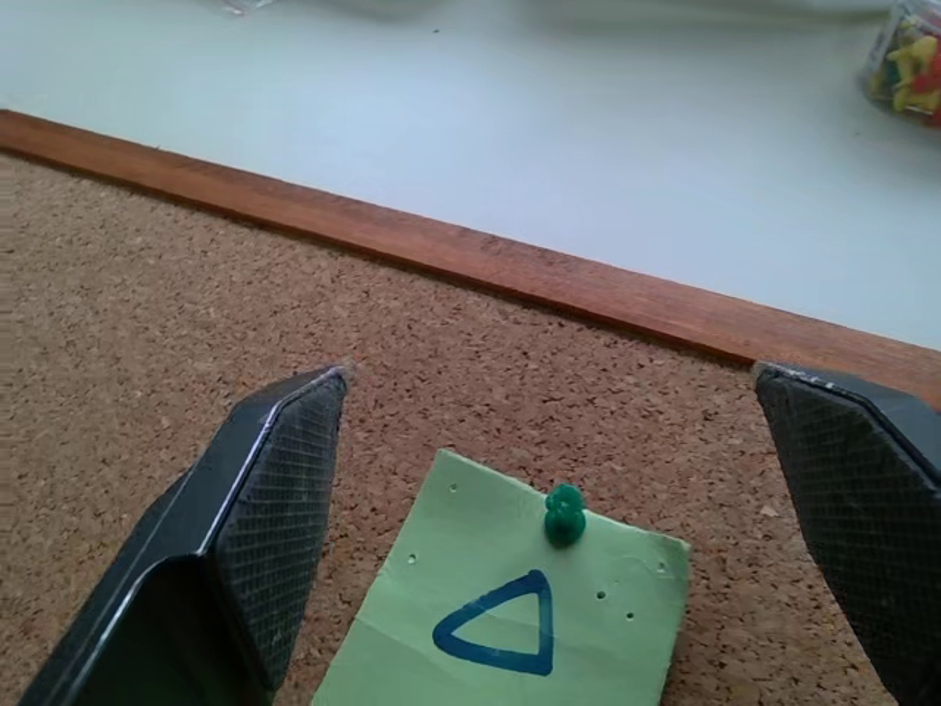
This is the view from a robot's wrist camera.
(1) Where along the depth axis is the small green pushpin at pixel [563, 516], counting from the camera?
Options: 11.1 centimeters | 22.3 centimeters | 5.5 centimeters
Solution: 11.1 centimeters
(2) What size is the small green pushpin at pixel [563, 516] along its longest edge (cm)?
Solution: 1.2 centimeters
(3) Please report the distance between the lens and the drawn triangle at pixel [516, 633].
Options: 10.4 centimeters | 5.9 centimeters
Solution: 10.4 centimeters
